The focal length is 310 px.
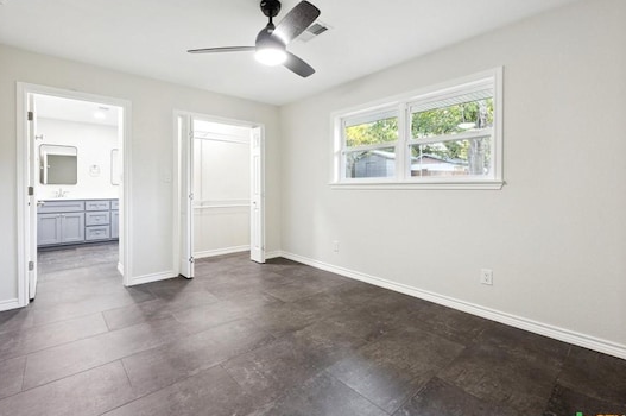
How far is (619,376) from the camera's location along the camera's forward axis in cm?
203

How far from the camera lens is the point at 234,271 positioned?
4.17 metres

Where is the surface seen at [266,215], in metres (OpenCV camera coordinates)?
(-0.75, 0.11, 4.83)

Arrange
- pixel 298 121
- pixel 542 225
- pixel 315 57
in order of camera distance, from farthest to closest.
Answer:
pixel 298 121
pixel 315 57
pixel 542 225

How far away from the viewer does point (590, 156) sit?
229cm

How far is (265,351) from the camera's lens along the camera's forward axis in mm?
2166

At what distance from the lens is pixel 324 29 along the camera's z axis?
254 centimetres

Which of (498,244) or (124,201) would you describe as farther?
(124,201)

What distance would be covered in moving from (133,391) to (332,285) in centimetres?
228

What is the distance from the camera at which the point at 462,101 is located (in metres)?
2.97

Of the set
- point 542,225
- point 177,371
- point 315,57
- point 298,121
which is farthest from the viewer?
point 298,121

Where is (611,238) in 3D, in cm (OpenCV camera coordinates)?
(202, 20, 224)

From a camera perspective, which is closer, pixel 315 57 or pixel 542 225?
pixel 542 225

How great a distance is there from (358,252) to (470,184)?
5.07 feet

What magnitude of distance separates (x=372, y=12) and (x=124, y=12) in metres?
1.91

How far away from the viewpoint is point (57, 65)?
290cm

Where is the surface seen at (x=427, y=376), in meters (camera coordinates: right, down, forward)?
(0.68, 1.01, 1.96)

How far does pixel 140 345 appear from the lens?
2180 mm

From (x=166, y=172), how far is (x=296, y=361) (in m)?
2.81

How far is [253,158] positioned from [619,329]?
4253mm

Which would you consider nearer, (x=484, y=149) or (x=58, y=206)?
(x=484, y=149)

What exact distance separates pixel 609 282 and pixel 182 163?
164 inches

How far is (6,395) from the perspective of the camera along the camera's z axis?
1.60 meters
